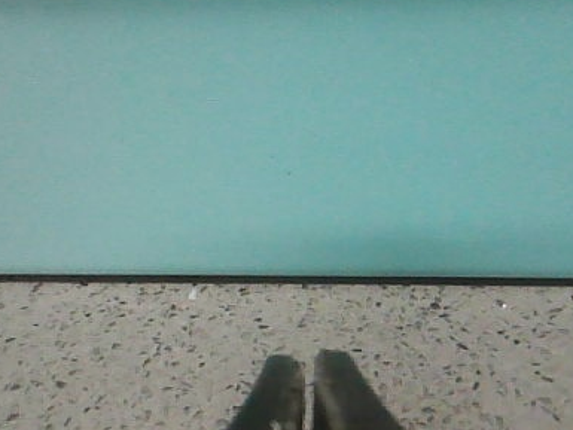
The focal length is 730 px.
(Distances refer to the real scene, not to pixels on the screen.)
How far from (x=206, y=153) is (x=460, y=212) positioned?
0.068 meters

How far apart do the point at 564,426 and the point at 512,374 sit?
0.018m

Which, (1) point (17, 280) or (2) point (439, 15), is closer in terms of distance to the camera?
(2) point (439, 15)

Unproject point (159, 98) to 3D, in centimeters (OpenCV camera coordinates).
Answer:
(-3.0, -2.8, 17.8)

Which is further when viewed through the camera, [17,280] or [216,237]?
[17,280]

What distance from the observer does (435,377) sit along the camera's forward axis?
0.185 metres

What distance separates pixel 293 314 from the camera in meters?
0.207

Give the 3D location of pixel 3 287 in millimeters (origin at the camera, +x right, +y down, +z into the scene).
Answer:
(-85, 22, 223)

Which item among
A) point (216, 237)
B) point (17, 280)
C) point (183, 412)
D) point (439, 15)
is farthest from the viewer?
point (17, 280)

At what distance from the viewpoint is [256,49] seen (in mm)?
168

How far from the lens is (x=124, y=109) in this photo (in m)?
0.180

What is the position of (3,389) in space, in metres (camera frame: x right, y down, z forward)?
(-0.072, 0.045, 0.190)

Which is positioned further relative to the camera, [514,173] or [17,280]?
[17,280]

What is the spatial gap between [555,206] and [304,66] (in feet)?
0.248

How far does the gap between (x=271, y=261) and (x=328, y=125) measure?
0.162 feet

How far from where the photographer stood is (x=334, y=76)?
0.171 meters

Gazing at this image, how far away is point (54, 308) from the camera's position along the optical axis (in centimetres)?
21.4

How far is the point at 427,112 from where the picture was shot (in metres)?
0.175

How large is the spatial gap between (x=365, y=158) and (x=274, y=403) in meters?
0.102

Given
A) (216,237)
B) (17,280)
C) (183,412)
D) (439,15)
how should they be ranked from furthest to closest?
(17,280)
(216,237)
(183,412)
(439,15)

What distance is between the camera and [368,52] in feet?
0.545

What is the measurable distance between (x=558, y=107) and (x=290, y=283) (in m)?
0.090

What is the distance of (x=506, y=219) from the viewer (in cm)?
19.4
